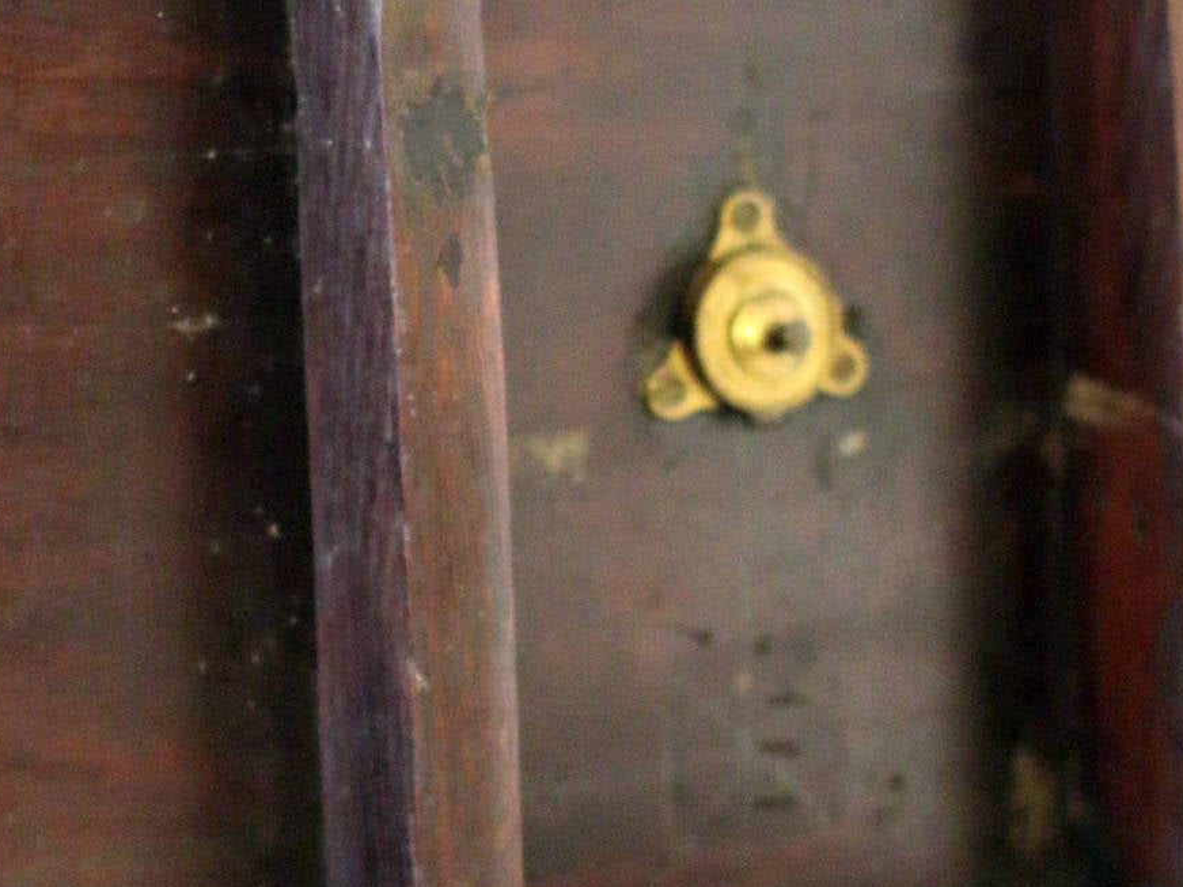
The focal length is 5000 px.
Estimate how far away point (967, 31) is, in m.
1.05
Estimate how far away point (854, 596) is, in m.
1.05
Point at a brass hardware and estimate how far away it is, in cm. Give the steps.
Position in the image: (755, 328)
Opposite edges: (742, 413), (770, 200)
Apparent span = √((770 − 742)² + (413 − 200)²) = 215 px
Actual span ≈ 4.4 cm
Depth = focal length × actual span ÷ apparent span = 5000 × 4.4 ÷ 215 = 102.3 cm
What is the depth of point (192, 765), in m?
0.97
